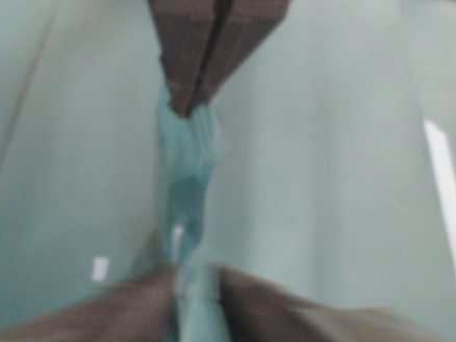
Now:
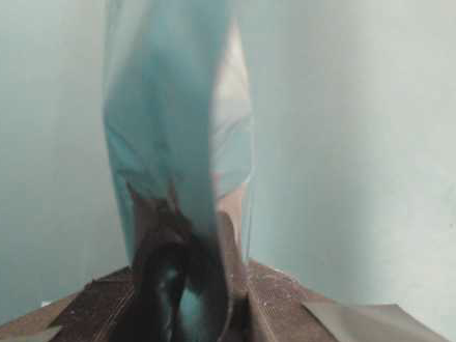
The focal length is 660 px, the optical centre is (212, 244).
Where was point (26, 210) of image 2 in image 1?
[101, 233]
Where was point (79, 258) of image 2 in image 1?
[125, 254]
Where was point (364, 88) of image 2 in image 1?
[257, 189]
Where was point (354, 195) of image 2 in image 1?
[247, 235]
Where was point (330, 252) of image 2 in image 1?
[234, 258]
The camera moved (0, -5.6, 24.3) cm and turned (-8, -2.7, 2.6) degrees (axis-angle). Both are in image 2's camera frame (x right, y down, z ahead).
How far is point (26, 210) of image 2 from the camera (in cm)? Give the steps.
Match in image 1: (101, 233)
Lens distortion: small
Without the rotation = (101, 233) rotated by (8, 2.7, -2.6) degrees = (129, 145)
Shift in x = 129 - 26 = 103 px
Pixels from centre = 129 - 212 = -83 px
Depth = (focal length × move right - pixels from centre × move ahead) / shift = (660 × 0 - (-83) × 24.3) / 103 = (0 - (-2016.9)) / 103 = 2016.9 / 103 = 19.6 cm
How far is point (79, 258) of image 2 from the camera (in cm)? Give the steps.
Match in image 1: (125, 254)
Lens distortion: small
Without the rotation = (125, 254) rotated by (8, 2.7, -2.6) degrees = (154, 165)
Shift in y = 165 - 258 = -93 px
Pixels from centre = 165 - 244 = -79 px
Depth = (focal length × move down - pixels from centre × move ahead) / shift = (660 × (-5.6) - (-79) × 24.3) / (-93) = (-3696 - (-1919.7)) / (-93) = -1776.3 / (-93) = 19.1 cm
